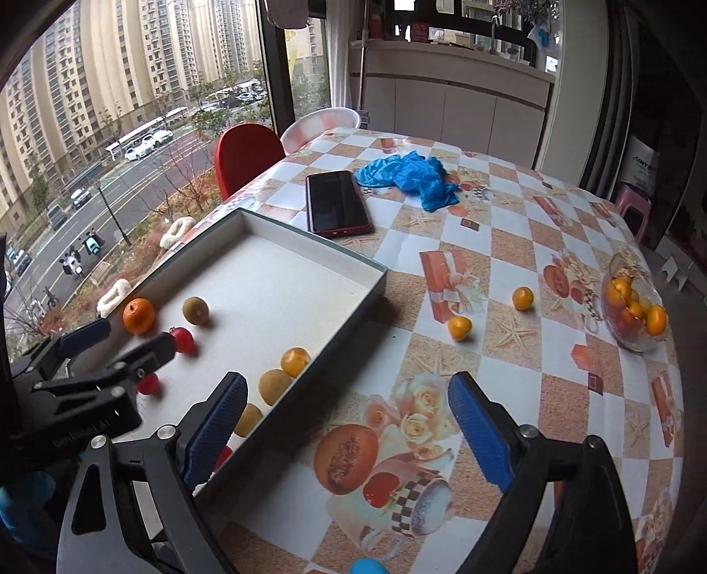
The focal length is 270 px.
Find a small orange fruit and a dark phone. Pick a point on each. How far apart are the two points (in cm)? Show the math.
Small orange fruit: pixel (138, 313), depth ≈ 21.1 cm
Dark phone: pixel (337, 212), depth ≈ 32.7 cm
Offset in the image plane ≈ 23.0 cm
Depth offset = 32.7 - 21.1 = 11.6 cm
Straight-line distance = √(offset in the image plane² + depth offset²) = √(23.0² + 11.6²) = 25.8 cm
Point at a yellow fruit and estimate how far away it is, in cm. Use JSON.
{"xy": [524, 297], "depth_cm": 22.2}
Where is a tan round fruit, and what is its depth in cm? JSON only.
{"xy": [273, 383], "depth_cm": 17.5}
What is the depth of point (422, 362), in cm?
20.7
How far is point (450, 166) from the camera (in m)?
0.437
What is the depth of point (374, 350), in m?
0.217
